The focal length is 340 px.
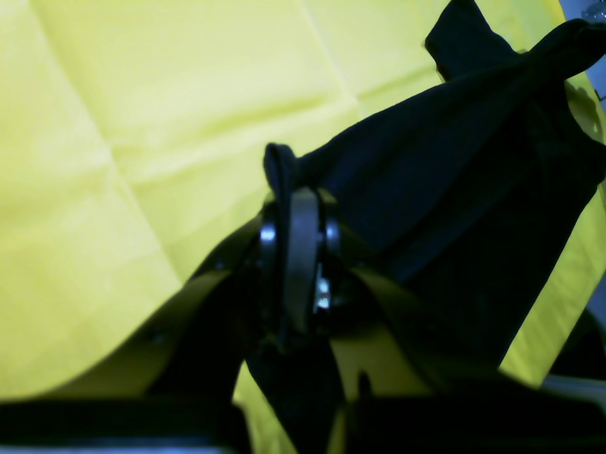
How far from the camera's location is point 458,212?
1.135 ft

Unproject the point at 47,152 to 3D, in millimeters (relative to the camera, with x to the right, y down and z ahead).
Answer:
(-153, -45, 199)

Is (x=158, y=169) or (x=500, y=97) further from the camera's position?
(x=500, y=97)

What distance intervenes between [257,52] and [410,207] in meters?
0.185

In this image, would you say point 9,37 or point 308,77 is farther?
point 308,77

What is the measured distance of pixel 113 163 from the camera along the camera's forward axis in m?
0.216

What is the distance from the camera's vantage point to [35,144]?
19.7 cm

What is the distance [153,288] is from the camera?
21.1 cm

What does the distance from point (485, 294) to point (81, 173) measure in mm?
370

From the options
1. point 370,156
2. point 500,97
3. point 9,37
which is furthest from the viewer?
point 500,97

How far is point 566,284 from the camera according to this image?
1.476ft

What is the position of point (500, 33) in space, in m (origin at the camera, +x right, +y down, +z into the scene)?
(0.300, -0.296, 0.531)

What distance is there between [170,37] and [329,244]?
0.241 metres

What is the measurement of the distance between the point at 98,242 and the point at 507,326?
383 mm

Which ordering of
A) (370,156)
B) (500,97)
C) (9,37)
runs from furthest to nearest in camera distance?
1. (500,97)
2. (370,156)
3. (9,37)

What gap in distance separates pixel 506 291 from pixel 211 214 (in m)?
0.324

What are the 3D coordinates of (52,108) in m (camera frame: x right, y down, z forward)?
(-0.154, -0.073, 0.205)

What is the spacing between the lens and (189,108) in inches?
9.86

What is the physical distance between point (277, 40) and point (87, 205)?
0.210 meters

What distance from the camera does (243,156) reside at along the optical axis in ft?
0.868

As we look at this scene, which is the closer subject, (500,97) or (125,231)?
(125,231)

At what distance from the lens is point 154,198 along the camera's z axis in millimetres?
227

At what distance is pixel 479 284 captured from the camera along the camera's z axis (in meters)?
0.354
